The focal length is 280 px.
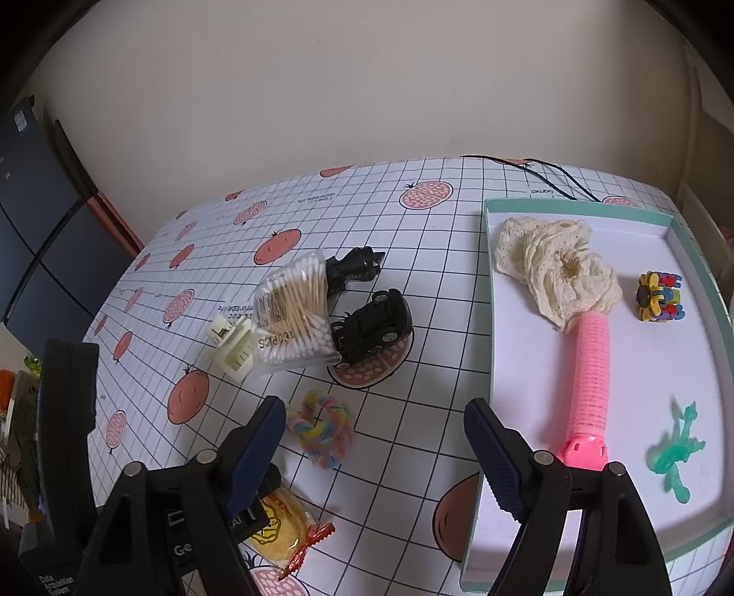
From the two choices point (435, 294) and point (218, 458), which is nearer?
point (218, 458)

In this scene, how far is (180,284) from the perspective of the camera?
1.318 ft

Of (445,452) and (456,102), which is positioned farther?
(456,102)

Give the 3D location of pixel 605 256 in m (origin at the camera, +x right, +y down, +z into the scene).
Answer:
(0.214, -0.062, 0.188)

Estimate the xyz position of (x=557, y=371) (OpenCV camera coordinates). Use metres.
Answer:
(0.124, 0.032, 0.157)

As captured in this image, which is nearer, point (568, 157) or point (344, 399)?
point (344, 399)

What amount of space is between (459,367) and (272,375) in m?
0.153

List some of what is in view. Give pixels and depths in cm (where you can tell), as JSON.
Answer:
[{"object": "cream lace scrunchie", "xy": [564, 271]}, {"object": "multicoloured block toy", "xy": [658, 296]}, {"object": "hair tie", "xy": [324, 429]}, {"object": "pink ribbed tube", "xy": [590, 372], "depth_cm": 12.8}, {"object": "white grid-lined cloth", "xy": [413, 257], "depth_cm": 26.3}]

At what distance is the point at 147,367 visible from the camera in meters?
0.303

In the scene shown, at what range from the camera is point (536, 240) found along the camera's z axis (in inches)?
6.56

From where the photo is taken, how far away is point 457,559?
0.377 ft

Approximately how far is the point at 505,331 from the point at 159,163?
3.649 ft

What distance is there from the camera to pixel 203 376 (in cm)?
25.6

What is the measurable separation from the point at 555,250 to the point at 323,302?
0.177m

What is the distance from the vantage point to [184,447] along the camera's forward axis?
0.692ft

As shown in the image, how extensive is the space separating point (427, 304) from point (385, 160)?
0.387 metres

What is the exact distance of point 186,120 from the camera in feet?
1.591

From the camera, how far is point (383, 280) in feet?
0.841
